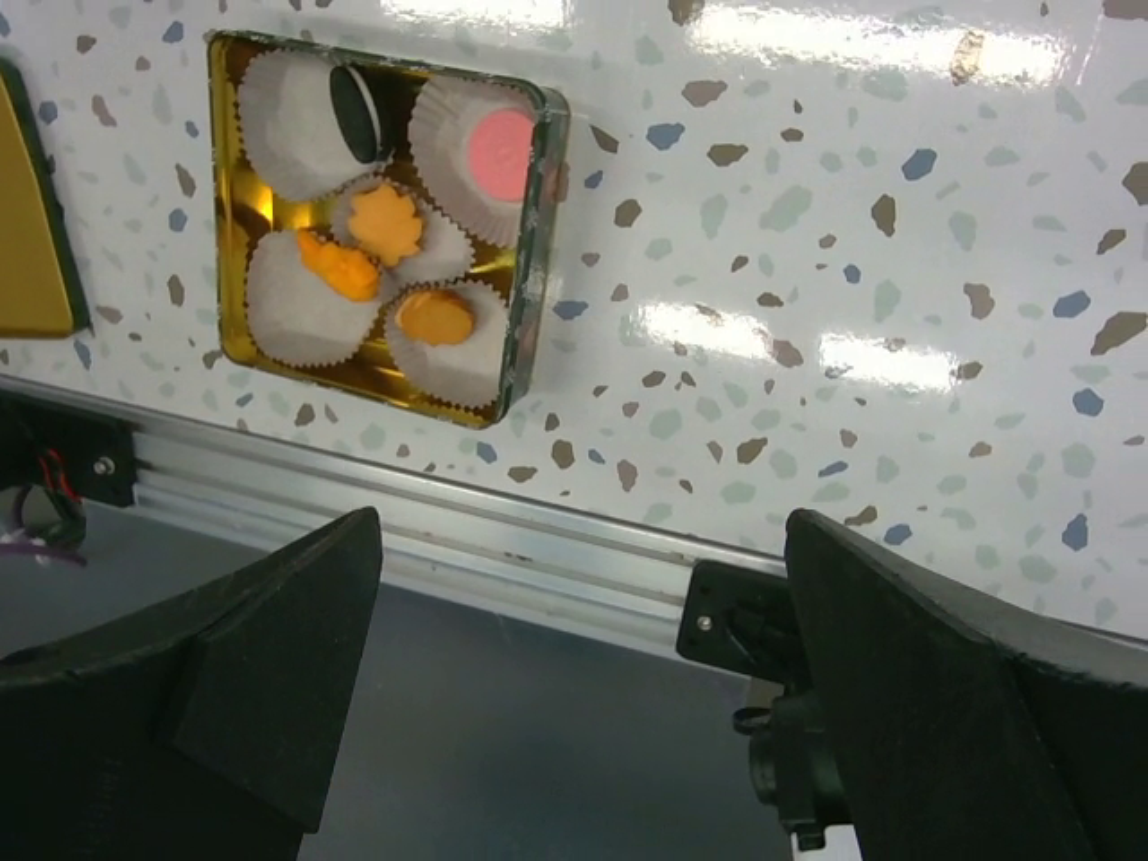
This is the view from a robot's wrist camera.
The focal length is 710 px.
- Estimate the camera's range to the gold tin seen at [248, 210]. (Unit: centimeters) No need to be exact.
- Approximately 39 cm
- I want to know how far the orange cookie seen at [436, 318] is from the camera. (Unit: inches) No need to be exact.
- Approximately 15 in
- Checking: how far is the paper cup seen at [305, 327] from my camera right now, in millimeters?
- Approximately 428 mm
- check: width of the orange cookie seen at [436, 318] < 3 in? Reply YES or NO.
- YES
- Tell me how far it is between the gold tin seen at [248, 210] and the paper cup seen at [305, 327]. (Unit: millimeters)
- Approximately 73 mm
